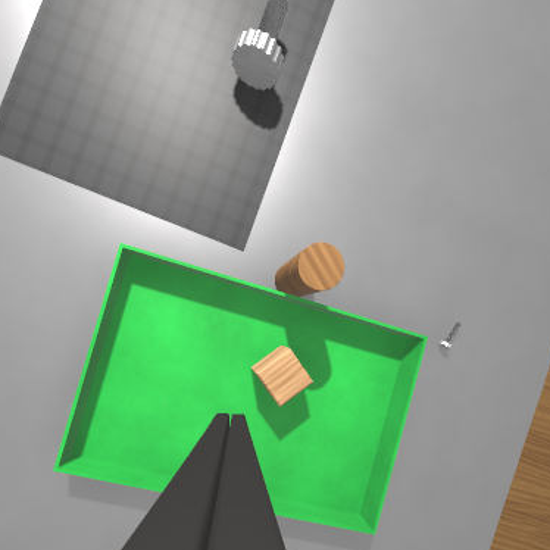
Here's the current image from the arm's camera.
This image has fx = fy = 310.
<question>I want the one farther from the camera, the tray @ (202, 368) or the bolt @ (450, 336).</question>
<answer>bolt</answer>
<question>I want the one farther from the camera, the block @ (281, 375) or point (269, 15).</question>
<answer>point (269, 15)</answer>
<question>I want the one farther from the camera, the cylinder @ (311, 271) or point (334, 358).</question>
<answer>point (334, 358)</answer>
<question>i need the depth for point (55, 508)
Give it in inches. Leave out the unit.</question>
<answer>9.9</answer>
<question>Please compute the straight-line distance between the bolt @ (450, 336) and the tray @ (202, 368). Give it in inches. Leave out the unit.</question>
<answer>10.8</answer>
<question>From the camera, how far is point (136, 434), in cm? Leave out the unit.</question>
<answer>27.5</answer>
